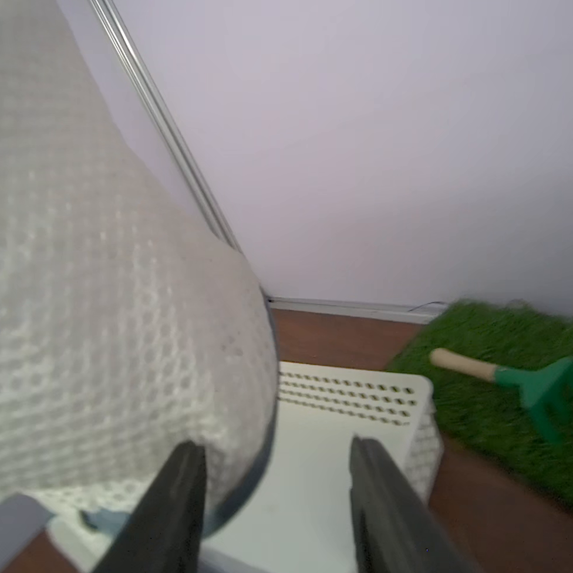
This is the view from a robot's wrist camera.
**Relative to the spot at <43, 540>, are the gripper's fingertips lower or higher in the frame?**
The gripper's fingertips are higher in the frame.

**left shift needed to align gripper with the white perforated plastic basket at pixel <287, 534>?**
nope

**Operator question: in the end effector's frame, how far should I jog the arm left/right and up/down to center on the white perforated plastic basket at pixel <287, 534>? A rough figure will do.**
Shift 3 centimetres right and 36 centimetres down.

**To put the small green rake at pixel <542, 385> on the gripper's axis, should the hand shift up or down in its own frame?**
Move down.

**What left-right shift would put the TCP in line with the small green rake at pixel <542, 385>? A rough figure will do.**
It comes to 25 centimetres right.

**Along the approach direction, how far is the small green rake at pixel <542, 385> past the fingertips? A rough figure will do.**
Close to 20 centimetres.

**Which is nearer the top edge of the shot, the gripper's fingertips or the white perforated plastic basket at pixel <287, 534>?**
The gripper's fingertips are closer to the top edge than the white perforated plastic basket at pixel <287, 534>.

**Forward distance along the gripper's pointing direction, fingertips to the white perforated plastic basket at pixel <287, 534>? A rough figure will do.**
About 18 centimetres.

